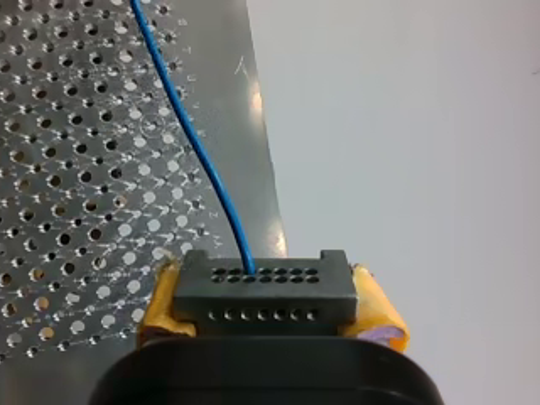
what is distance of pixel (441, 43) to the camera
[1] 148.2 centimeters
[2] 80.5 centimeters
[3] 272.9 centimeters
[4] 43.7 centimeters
[4] 43.7 centimeters
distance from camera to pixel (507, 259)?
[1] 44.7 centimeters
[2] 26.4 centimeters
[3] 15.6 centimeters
[1] 44.7 centimeters
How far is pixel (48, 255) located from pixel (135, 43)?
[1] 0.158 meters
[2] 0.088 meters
[1] 0.158 meters
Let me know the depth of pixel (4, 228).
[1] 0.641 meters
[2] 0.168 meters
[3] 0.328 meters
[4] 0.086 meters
[3] 0.328 meters
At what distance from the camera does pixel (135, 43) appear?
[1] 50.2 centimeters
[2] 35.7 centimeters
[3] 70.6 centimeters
[2] 35.7 centimeters
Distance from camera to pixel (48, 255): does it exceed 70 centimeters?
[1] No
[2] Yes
[1] No
